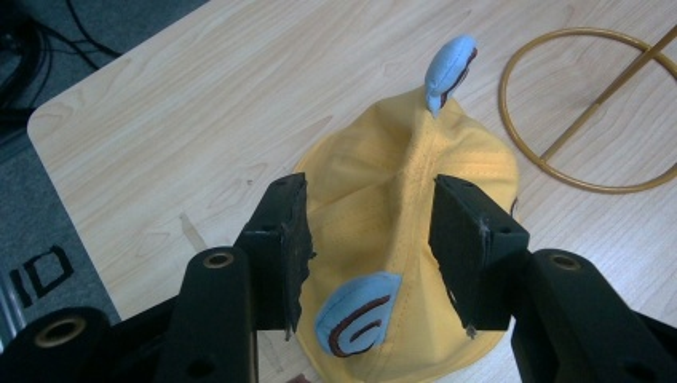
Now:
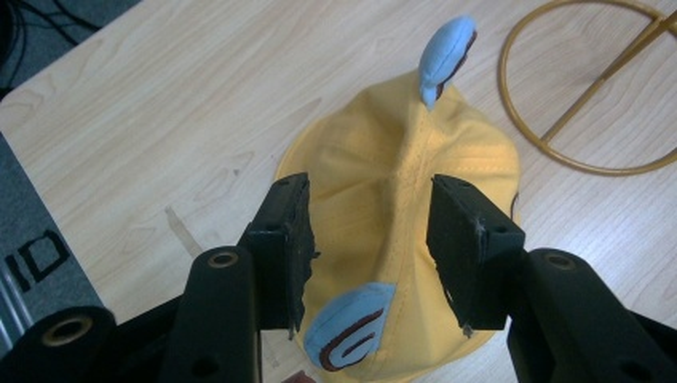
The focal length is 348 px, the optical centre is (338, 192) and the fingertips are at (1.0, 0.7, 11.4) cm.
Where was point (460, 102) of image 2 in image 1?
[463, 116]
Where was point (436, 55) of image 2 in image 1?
[440, 67]
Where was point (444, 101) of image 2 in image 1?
[448, 113]
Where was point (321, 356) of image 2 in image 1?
[330, 339]
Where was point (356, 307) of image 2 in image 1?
[365, 290]
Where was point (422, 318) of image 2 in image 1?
[426, 313]
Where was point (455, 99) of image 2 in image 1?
[458, 113]
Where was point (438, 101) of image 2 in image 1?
[442, 110]
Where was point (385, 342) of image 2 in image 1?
[391, 334]
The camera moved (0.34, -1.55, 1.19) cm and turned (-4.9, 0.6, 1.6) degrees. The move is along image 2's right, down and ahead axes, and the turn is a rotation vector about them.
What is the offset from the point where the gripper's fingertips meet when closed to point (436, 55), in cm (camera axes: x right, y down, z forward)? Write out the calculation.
Same point in image 1: (440, 67)
Lens distortion: small
With the camera's turn undone = (440, 67) rotated by (4.9, -0.6, -1.6) degrees = (436, 30)
Shift in y = 30 - 55 = -25 px
Pixels from centre = 30 - 192 = -162 px
Depth = (focal length · move down - pixels from centre · move ahead) / shift = (348 · (-1.55) - (-162) · 1.19) / (-25) = (-539.4 - (-192.78)) / (-25) = -346.62 / (-25) = 13.9 cm
Right of the camera = (x - centre x) · depth / focal length = (436 - 338) · 13.9 / 348 = 3.9 cm
Down from the camera = (y - centre y) · depth / focal length = (55 - 192) · 13.9 / 348 = -5.5 cm
From the fingertips = (right, down, depth) - fingertips = (3.9, -5.5, 13.9) - (1.0, 0.7, 11.4) = (2.9, -6.2, 2.5) cm
Would the fingertips close on that exact spot? no
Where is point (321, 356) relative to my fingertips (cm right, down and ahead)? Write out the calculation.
Same point in image 1: (330, 339)
Lens distortion: small
With the camera's turn undone = (330, 339) rotated by (4.9, -0.6, -1.6) degrees = (330, 305)
Shift in y = 305 - 356 = -51 px
Pixels from centre = 305 - 192 = 113 px
Depth = (focal length · move down - pixels from centre · move ahead) / shift = (348 · (-1.55) - 113 · 1.19) / (-51) = (-539.4 - 134.47) / (-51) = -673.87 / (-51) = 13.2 cm
Right of the camera = (x - centre x) · depth / focal length = (321 - 338) · 13.2 / 348 = -0.6 cm
Down from the camera = (y - centre y) · depth / focal length = (356 - 192) · 13.2 / 348 = 6.2 cm
From the fingertips = (right, down, depth) - fingertips = (-0.6, 6.2, 13.2) - (1.0, 0.7, 11.4) = (-1.6, 5.5, 1.8) cm
Would the fingertips close on that exact spot? no
